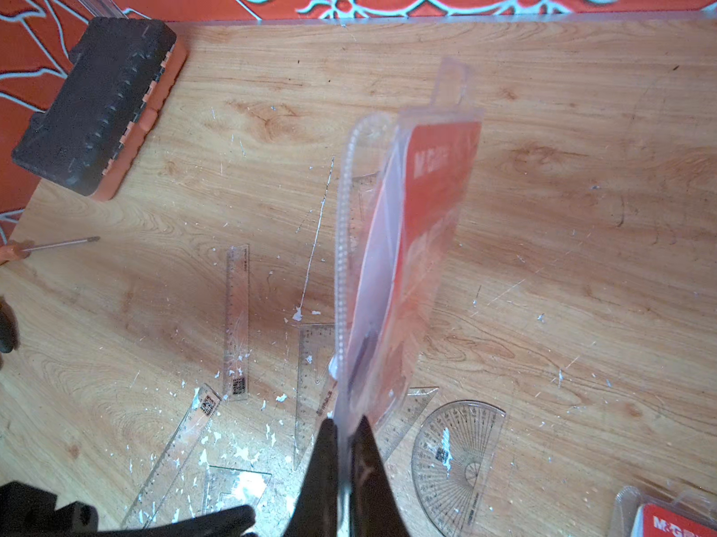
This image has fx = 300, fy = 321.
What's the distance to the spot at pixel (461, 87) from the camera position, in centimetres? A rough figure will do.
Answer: 33
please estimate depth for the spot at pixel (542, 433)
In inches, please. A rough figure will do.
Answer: 9
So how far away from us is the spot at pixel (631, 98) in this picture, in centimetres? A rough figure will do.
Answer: 29
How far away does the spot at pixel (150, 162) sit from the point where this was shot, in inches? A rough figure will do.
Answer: 17
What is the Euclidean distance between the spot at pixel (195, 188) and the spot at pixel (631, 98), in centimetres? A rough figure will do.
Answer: 49
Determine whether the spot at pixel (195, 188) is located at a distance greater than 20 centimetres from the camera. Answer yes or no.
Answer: Yes
